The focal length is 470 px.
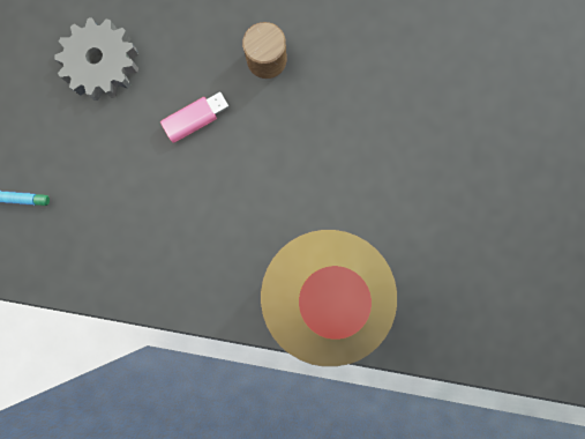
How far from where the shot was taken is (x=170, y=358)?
111.1 cm

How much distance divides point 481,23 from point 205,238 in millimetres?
264

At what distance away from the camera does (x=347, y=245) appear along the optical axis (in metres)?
0.234

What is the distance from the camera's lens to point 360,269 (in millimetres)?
221

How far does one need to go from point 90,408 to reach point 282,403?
1.161ft

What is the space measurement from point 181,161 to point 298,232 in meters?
0.103

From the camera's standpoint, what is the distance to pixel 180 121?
351 mm

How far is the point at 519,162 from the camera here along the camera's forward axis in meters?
0.353

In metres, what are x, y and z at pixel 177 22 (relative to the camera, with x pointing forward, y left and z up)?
(0.371, 0.089, 0.152)

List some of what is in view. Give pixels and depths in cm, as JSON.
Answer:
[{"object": "plug", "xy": [194, 117], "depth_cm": 35.1}, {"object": "bottle", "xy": [329, 298], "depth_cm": 19.5}, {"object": "cylinder", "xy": [264, 50], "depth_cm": 33.8}, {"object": "gear", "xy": [88, 50], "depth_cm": 35.7}]

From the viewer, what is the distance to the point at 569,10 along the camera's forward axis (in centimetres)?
36.7

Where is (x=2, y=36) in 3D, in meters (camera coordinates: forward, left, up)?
(0.373, 0.226, 0.143)

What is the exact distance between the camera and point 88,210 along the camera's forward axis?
35.5 centimetres

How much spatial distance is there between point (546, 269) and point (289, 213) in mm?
190

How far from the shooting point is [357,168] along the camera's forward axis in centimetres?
35.5
